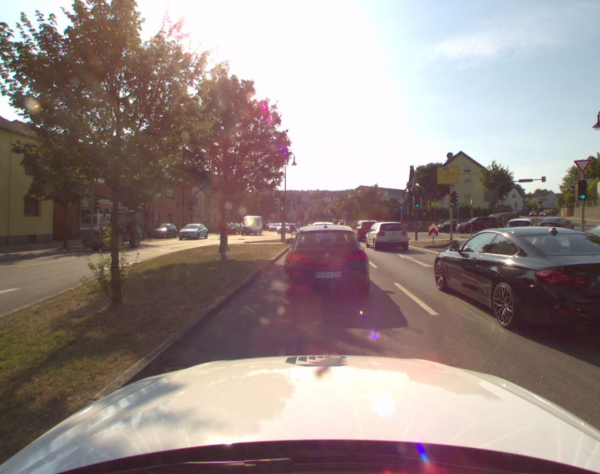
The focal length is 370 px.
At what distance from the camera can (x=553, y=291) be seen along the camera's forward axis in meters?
4.19

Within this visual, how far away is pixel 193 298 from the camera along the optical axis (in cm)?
678

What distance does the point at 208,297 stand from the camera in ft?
22.7

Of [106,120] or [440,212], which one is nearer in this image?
[106,120]

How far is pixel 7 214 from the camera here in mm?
23713

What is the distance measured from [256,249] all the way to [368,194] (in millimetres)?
42495

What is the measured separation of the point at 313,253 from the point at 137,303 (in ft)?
10.4

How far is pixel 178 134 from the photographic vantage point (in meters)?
5.46

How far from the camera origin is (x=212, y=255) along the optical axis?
15614 millimetres

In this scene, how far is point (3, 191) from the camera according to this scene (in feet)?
76.5

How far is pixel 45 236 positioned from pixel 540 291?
1218 inches

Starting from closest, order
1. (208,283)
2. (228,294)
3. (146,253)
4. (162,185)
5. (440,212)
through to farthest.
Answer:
(228,294), (208,283), (146,253), (162,185), (440,212)

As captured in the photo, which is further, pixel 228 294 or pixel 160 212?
pixel 160 212

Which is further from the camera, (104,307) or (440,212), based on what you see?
(440,212)

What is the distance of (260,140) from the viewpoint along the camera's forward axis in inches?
570

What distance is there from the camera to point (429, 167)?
170 feet

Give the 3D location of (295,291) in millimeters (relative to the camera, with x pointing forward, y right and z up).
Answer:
(7774, -78, -1095)

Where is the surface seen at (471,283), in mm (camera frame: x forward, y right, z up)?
(7827, 3661, -963)

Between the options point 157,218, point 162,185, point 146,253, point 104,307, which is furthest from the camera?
point 157,218

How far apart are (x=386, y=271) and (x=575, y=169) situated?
17014 mm

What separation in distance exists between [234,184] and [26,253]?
1247cm

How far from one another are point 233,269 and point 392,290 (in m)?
5.03

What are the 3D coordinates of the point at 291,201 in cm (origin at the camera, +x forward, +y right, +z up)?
(3194, -67, 306)
